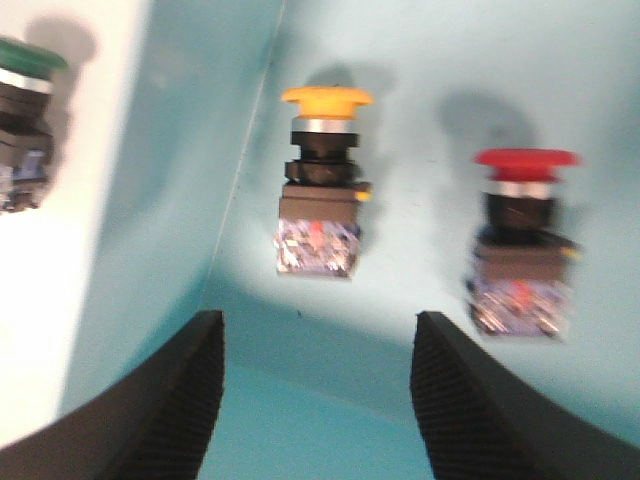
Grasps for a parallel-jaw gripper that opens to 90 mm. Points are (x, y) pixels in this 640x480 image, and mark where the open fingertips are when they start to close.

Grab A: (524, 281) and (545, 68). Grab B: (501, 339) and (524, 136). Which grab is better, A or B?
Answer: B

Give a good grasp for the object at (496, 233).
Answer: [[443, 238], [586, 241]]

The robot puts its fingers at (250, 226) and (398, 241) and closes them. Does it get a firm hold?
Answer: No

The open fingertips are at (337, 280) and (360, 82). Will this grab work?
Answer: Yes

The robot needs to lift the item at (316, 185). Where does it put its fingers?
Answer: [[318, 279], [329, 80]]

